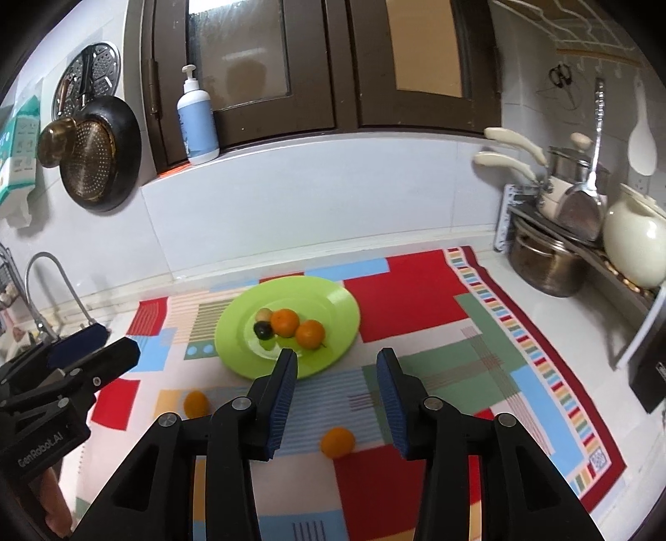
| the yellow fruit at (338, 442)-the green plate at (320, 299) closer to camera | yellow fruit |
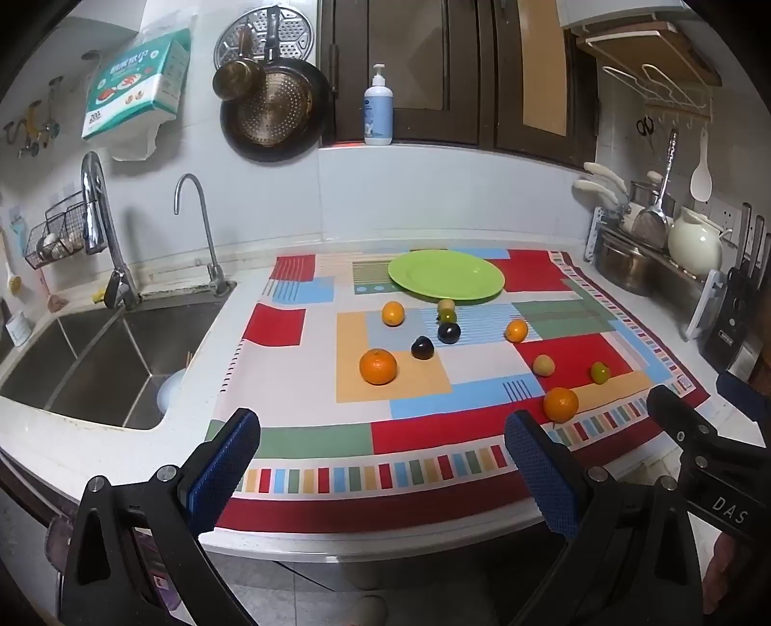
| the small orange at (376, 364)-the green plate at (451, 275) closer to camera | small orange |
